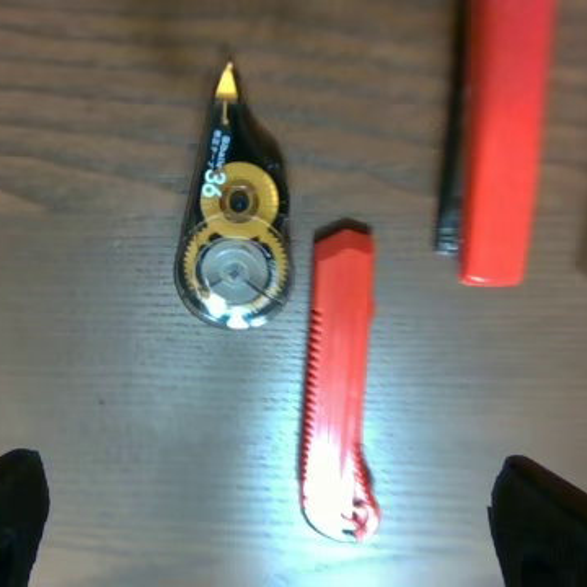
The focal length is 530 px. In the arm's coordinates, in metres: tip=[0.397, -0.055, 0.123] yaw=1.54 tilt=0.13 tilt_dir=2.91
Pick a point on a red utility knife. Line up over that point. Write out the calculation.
Red utility knife: at (339, 507)
Spot straight below the gripper: (256, 281)
Offset right in the picture ≈ 0.038 m
Offset up in the picture ≈ -0.109 m
Picture right, in the arm's axes = (cos(yaw), sin(yaw)) = (cos(1.54), sin(1.54)) = (0.031, 1.000)
Picture up, in the arm's axes = (-sin(yaw), cos(yaw)) = (-1.000, 0.031)
Move = offset right × picture right + offset up × picture up = 0.038 × (0.031, 1.000) + (-0.109) × (-1.000, 0.031) = (0.110, 0.035) m
Target = tip + move = (0.397, -0.055) + (0.110, 0.035) = (0.507, -0.020) m
Distance to move = √(0.110² + 0.035²) = 0.115 m
Lined up already (within 0.02 m)? 0.115 ≥ 0.02, so no
